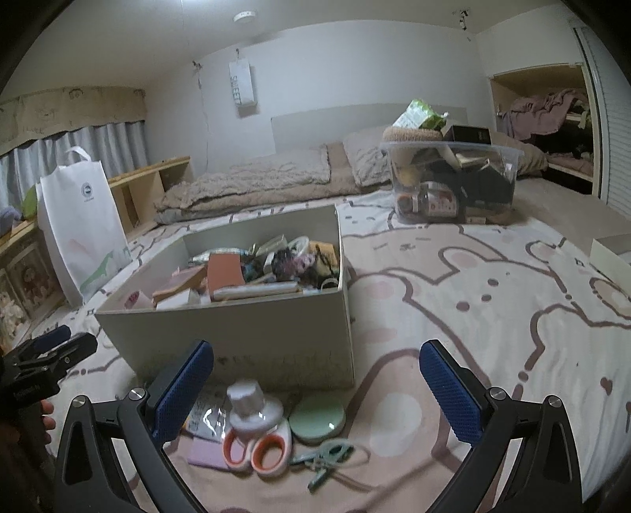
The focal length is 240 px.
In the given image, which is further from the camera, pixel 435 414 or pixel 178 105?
pixel 178 105

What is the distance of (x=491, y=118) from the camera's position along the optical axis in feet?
3.33

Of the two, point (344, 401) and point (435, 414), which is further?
point (344, 401)

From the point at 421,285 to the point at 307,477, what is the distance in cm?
29.8

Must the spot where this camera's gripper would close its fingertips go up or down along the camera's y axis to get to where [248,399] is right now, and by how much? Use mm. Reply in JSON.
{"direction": "down", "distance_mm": 66}

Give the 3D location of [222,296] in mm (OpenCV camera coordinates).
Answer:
(-95, 24, 228)

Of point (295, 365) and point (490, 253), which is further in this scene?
point (490, 253)

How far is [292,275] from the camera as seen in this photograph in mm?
283

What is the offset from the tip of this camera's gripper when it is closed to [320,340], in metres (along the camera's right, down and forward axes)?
(0.001, 0.018, 0.057)

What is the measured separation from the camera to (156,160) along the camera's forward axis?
125.0 cm

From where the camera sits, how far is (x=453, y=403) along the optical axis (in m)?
0.07

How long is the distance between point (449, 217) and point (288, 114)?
1070 mm

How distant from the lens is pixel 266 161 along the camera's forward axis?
1.03m

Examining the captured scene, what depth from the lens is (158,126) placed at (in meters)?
1.13

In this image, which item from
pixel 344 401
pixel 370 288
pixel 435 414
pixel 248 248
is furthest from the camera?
pixel 248 248

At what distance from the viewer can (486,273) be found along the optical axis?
33.0 centimetres

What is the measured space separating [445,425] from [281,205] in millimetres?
855

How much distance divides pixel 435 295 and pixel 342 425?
225mm

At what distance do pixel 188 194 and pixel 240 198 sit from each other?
0.875 feet

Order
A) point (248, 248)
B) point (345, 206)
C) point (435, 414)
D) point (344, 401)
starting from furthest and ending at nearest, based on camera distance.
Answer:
1. point (345, 206)
2. point (248, 248)
3. point (344, 401)
4. point (435, 414)

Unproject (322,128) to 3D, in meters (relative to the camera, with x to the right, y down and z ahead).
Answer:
(0.024, -0.778, 1.162)

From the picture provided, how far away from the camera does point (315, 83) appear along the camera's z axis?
3.394ft

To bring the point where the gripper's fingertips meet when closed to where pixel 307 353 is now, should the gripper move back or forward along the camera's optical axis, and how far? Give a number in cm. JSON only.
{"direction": "forward", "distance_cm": 6.5}

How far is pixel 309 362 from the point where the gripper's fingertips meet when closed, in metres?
0.08

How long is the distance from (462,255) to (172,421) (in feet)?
1.54

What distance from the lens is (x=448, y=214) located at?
524mm

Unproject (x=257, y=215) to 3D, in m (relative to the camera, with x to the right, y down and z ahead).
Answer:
(-0.212, -0.196, 0.820)
